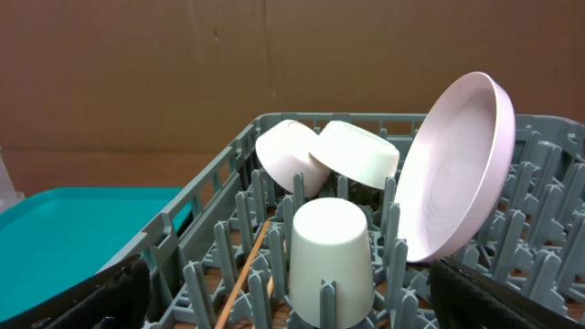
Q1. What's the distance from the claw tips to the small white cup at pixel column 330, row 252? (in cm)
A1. Distance from the fingertips to the small white cup at pixel column 330, row 252: 11.4cm.

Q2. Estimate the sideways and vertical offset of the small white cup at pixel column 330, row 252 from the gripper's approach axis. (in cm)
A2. You'd move 2.7cm to the right and 6.8cm down.

